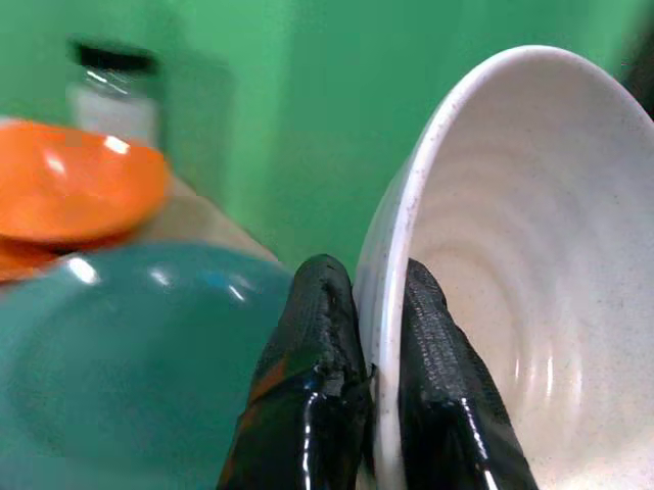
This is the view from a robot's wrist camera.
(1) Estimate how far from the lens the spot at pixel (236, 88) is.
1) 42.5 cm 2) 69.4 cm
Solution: 1) 42.5 cm
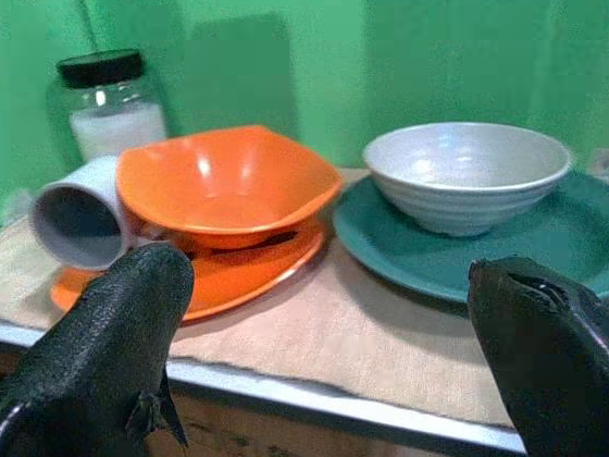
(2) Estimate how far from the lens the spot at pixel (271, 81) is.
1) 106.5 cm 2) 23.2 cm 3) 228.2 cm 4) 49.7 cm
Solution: 4) 49.7 cm
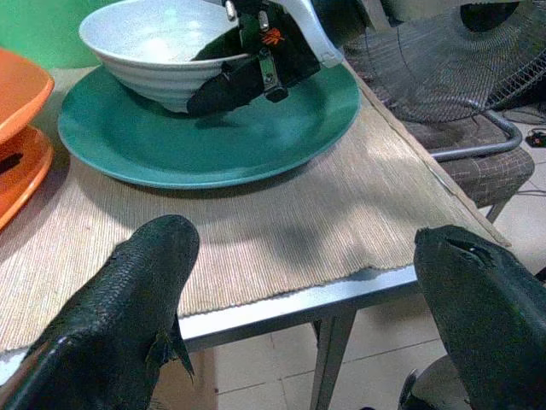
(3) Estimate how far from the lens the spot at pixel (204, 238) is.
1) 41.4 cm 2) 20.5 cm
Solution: 2) 20.5 cm
